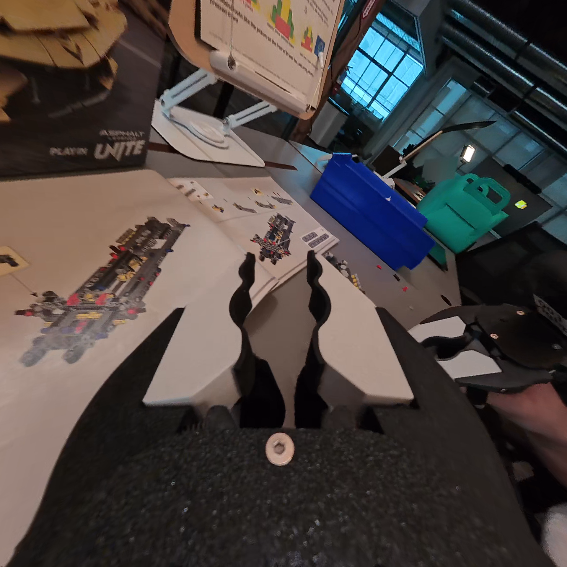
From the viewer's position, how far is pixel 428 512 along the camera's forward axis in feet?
0.14

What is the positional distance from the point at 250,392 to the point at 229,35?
1.285 ft

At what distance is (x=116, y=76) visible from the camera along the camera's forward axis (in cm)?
20.4

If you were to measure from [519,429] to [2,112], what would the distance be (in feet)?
1.99

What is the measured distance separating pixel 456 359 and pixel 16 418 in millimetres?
320

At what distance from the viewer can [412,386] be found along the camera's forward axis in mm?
66

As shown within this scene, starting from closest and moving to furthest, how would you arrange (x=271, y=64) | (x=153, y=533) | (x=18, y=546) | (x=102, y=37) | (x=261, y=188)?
(x=153, y=533), (x=18, y=546), (x=102, y=37), (x=271, y=64), (x=261, y=188)

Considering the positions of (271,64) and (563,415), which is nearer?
(563,415)

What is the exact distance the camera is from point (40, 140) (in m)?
0.19

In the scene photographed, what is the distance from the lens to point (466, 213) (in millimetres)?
1154

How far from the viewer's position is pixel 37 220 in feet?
0.58

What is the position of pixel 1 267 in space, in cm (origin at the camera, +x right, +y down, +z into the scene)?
(-17.6, -1.0, 14.8)

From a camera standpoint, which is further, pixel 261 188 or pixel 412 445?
pixel 261 188

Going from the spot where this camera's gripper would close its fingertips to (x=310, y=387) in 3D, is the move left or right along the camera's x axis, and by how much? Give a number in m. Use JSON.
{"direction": "right", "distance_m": 0.024}

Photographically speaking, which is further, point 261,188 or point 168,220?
point 261,188

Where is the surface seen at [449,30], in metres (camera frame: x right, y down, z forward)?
(3.058, -4.662, 4.380)

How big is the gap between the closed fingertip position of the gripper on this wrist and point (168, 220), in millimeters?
149

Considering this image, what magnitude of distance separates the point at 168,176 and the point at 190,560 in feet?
1.16

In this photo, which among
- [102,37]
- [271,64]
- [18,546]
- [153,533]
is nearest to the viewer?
[153,533]

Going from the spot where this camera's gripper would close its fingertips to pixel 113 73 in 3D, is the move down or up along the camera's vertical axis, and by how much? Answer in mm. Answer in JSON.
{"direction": "up", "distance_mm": 163}

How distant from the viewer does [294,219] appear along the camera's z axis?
0.43m

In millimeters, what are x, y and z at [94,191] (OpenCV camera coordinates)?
(-172, -83, 216)

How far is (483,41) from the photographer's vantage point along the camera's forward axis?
13.730 ft

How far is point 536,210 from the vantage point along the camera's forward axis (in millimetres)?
4940

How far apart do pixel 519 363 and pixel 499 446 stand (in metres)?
0.17

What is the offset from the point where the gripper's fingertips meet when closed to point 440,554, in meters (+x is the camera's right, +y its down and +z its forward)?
(0.025, 0.057, -0.115)

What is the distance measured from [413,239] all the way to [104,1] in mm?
528
